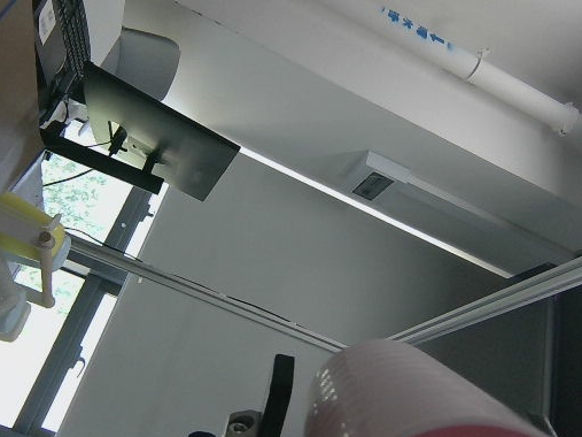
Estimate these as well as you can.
1. The spot at x=21, y=56 and the spot at x=343, y=63: which of them is farther from the lens? Format: JSON
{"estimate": "spot at x=343, y=63"}
2. How far off is the spot at x=514, y=106 from whoever took this picture in metres? Roughly is fine. Format: JSON
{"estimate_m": 2.6}
3. Depth difference? the spot at x=455, y=22 vs. the spot at x=117, y=434. Report lengths in metres. Roughly is fine. Format: JSON
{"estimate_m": 0.5}
4. How far is the spot at x=580, y=63 from me, looking through this camera in metres? Roughly is fine. Format: JSON
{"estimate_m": 2.8}
